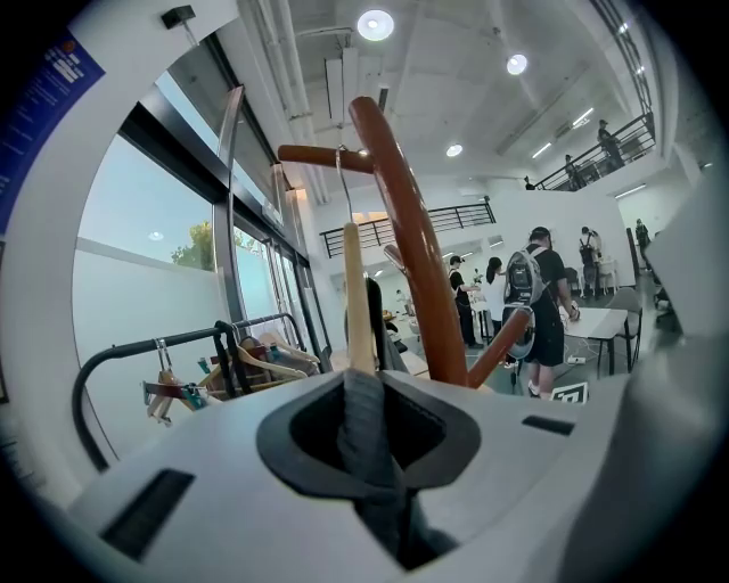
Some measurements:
How much distance separates the camera from pixel <442, 235>?
around 5.07 m
Does pixel <463, 239> appear closer to the camera than pixel <246, 147> in this picture?
no
From this vantage point, how far off is pixel <377, 227>?
around 5.11 m
Is pixel <460, 240> farther from the camera than pixel <316, 251>, or is it the other way around?
pixel <460, 240>
camera to pixel <471, 215> distance pls
around 5.09 m
distance pixel <463, 239> and pixel <316, 251>
around 4.59 m
Estimate how far pixel <442, 235> lies from pixel <460, 240> in the physical scene.
around 0.66 m
